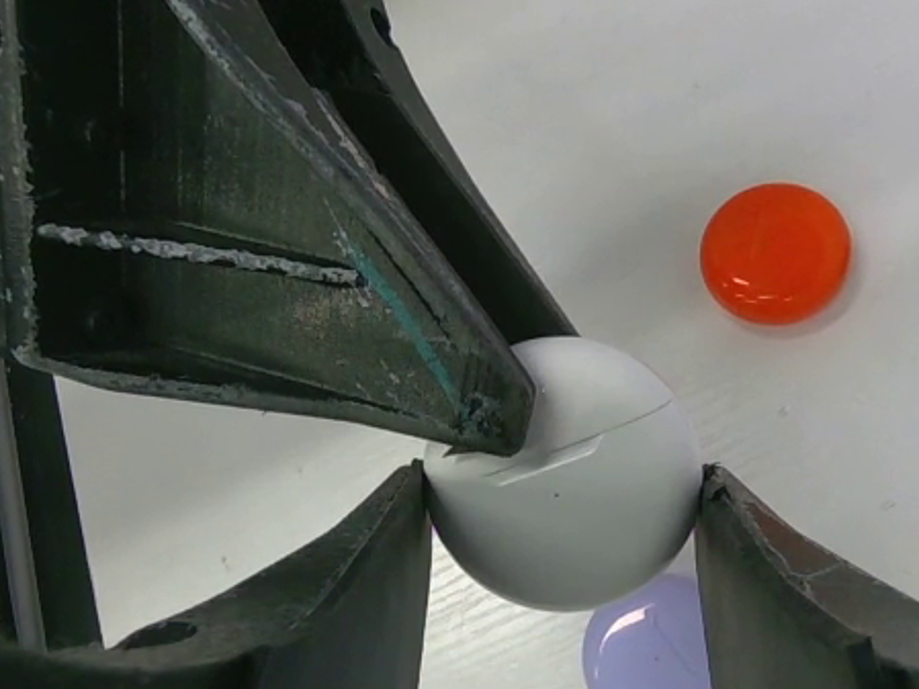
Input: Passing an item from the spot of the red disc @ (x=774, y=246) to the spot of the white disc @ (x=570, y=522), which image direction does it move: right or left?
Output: left
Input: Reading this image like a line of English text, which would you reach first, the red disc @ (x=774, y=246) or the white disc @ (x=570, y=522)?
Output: the white disc
